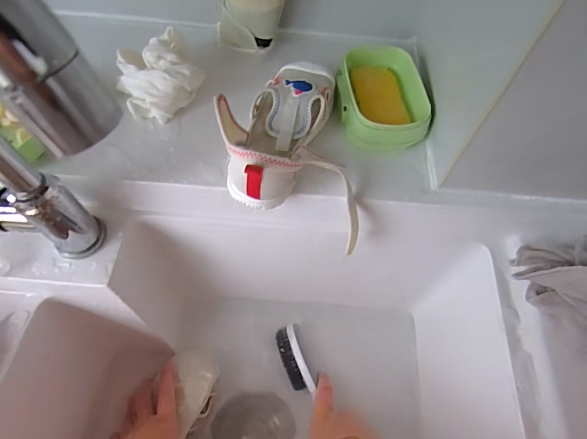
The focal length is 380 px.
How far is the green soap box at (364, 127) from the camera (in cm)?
40.9
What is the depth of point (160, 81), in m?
0.366
